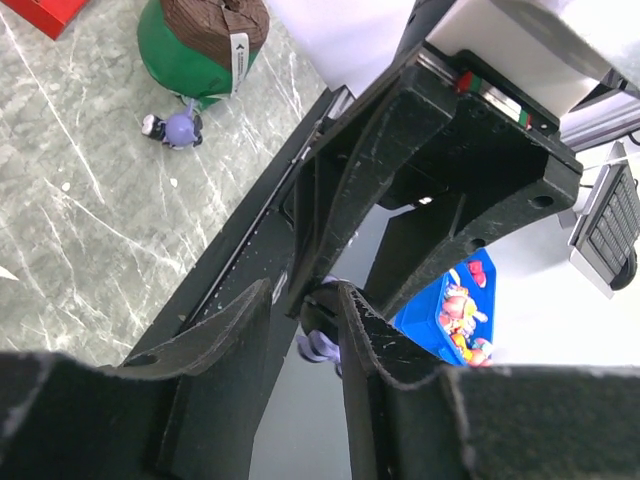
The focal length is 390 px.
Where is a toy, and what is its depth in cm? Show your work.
Location: (178, 132)
Edge pixels: (151, 137), (201, 120)
Size in pixels = √((201 - 151)² + (137 - 120)²) = 53 px
True size ≈ 5.6 cm
Depth = focal length × true size / size in pixels = 390 × 5.6 / 53 = 41.2 cm
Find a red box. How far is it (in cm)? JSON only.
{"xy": [58, 14], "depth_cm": 35.3}
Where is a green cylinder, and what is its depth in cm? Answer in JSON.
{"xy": [178, 67], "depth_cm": 41.8}
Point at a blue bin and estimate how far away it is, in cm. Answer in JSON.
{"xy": [416, 320], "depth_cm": 64.0}
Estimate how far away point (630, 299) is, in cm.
87.7
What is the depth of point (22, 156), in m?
0.320
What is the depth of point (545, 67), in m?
0.125
